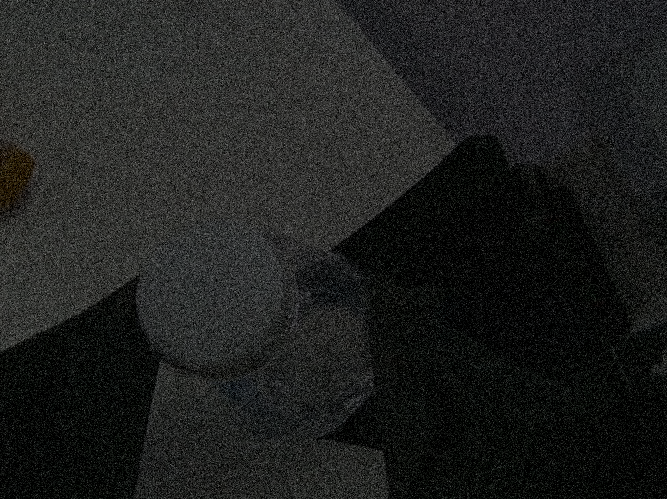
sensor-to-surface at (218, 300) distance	11.8 centimeters.
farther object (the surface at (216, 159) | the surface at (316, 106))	The surface at (316, 106).
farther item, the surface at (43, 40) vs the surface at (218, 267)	The surface at (43, 40).
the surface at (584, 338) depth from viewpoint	16.5 centimeters.
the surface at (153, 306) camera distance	11.6 centimeters.
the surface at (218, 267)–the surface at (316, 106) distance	45.7 centimeters.
